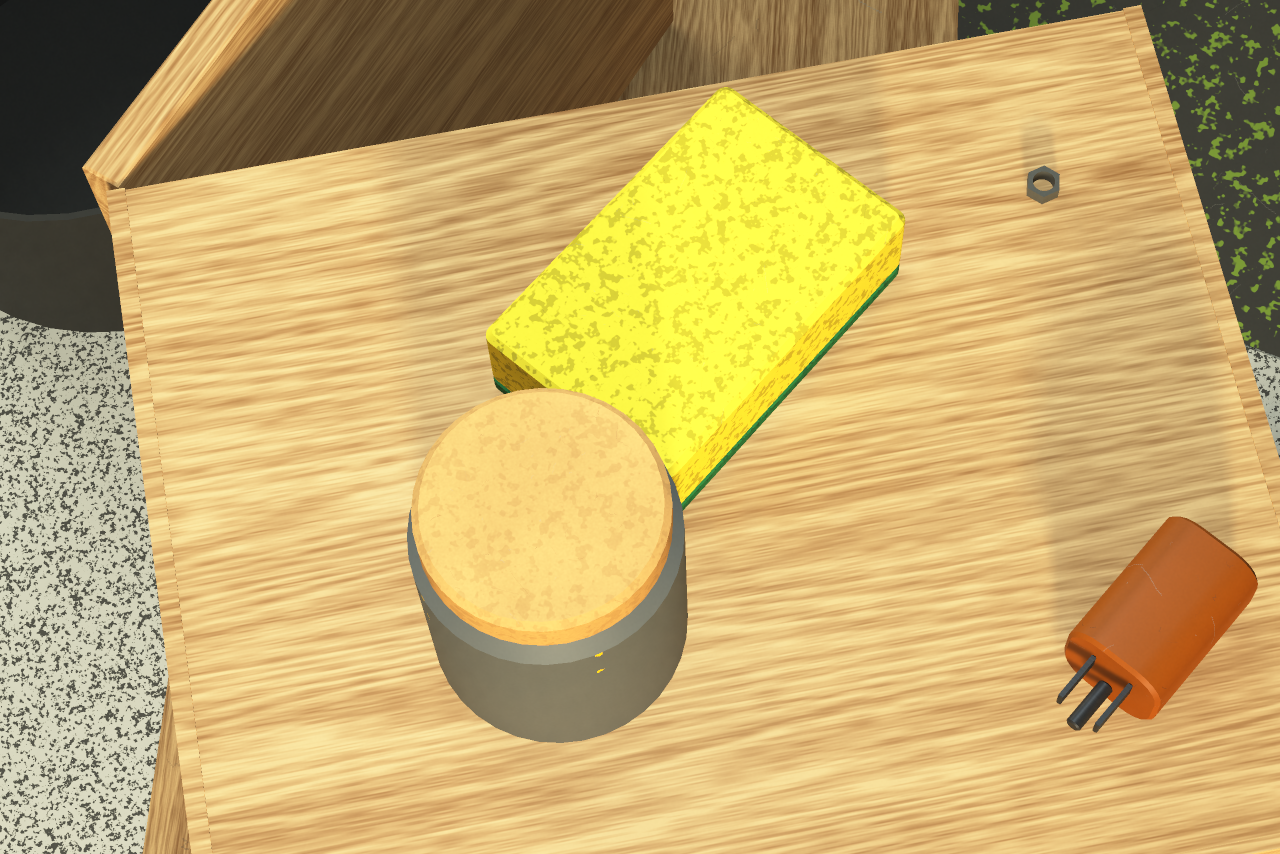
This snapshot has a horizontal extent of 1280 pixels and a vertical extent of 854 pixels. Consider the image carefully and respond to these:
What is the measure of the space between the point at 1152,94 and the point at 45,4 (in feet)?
2.084

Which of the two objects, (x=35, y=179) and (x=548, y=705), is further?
(x=35, y=179)

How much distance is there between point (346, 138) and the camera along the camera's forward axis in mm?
1018

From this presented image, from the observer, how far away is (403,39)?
102.0cm

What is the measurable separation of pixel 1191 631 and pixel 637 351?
0.577 ft

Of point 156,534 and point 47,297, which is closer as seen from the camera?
point 156,534

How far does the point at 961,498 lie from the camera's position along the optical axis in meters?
0.821

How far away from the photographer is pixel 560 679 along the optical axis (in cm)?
73.6

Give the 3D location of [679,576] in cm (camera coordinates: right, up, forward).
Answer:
(1.1, -4.0, 73.9)

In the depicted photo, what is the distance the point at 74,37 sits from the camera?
51.55 inches

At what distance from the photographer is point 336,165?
871 mm

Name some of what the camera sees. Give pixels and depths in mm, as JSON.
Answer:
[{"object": "nut", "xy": [1047, 176], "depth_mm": 859}, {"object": "plug", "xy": [1156, 622], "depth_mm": 770}]

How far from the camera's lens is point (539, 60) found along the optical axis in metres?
1.165

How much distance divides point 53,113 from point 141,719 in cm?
29.9

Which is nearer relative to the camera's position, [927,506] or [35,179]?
[927,506]

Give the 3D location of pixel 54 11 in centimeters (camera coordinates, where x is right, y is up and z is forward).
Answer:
(-27.8, 19.7, 131.5)

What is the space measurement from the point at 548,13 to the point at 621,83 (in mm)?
139

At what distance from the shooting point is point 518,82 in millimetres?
1155
